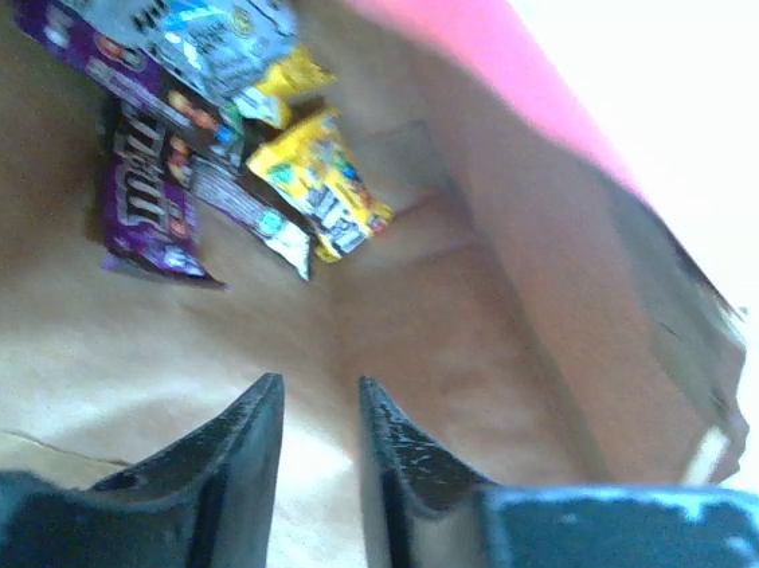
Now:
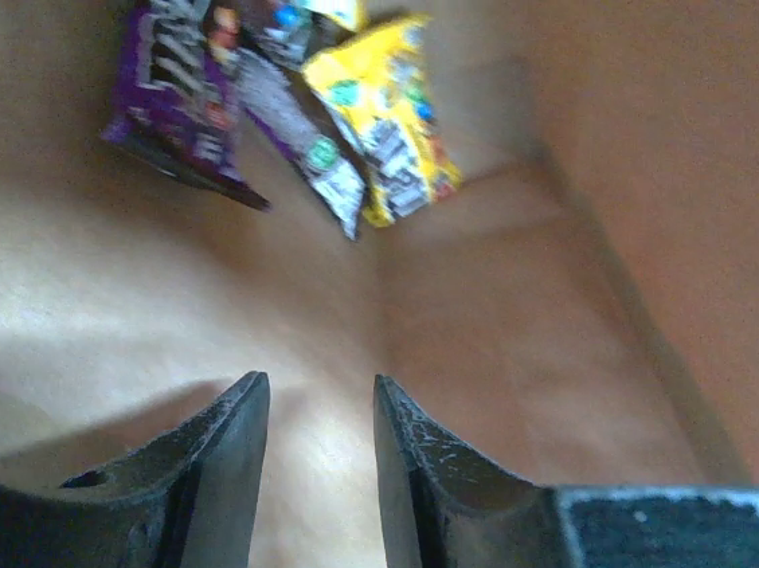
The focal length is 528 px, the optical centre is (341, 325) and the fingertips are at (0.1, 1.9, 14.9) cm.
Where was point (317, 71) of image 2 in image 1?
[257, 163]
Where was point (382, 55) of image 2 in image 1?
[307, 142]
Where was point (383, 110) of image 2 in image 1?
[313, 182]
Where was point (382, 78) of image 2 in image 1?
[309, 159]
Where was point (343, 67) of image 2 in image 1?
[277, 156]
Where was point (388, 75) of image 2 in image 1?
[314, 156]
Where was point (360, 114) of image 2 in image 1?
[296, 188]
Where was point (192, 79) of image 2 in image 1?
[158, 207]
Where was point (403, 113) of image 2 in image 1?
[332, 178]
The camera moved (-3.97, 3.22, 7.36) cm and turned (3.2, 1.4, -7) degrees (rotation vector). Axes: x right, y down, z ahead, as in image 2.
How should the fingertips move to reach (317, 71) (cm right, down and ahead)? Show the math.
In image 1: (257, 163)
Lens distortion: small
With the camera's turn undone = (257, 163) rotated by (-3.2, -1.4, 7) degrees = (264, 185)
Parallax in y = 185 - 71 = 114 px
Pixels from centre = 185 - 325 = -140 px
Depth = (focal length * move down - pixels from centre * move ahead) / parallax = (528 * 3.22 - (-140) * 7.36) / 114 = (1700.16 - (-1030.4)) / 114 = 2730.56 / 114 = 24.0 cm
Right of the camera = (x - centre x) * depth / focal length = (317 - 341) * 24.0 / 528 = -1.1 cm
Down from the camera = (y - centre y) * depth / focal length = (71 - 325) * 24.0 / 528 = -11.5 cm
From the fingertips = (right, down, depth) - fingertips = (-1.1, -11.5, 24.0) - (0.1, 1.9, 14.9) = (-1.2, -13.4, 9.1) cm
If I closed now, would that point be between the fingertips? no
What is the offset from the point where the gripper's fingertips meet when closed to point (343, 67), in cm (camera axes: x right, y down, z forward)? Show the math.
In image 1: (277, 156)
Lens distortion: small
With the camera's turn undone = (277, 156) rotated by (-3.2, -1.4, 7) degrees = (284, 180)
Parallax in y = 180 - 67 = 113 px
Pixels from centre = 180 - 325 = -145 px
Depth = (focal length * move down - pixels from centre * move ahead) / parallax = (528 * 3.22 - (-145) * 7.36) / 113 = (1700.16 - (-1067.2)) / 113 = 2767.36 / 113 = 24.5 cm
Right of the camera = (x - centre x) * depth / focal length = (343 - 341) * 24.5 / 528 = 0.1 cm
Down from the camera = (y - centre y) * depth / focal length = (67 - 325) * 24.5 / 528 = -12.0 cm
From the fingertips = (right, down, depth) - fingertips = (0.1, -12.0, 24.5) - (0.1, 1.9, 14.9) = (0.0, -13.9, 9.6) cm
If I closed now, would that point be between the fingertips? no
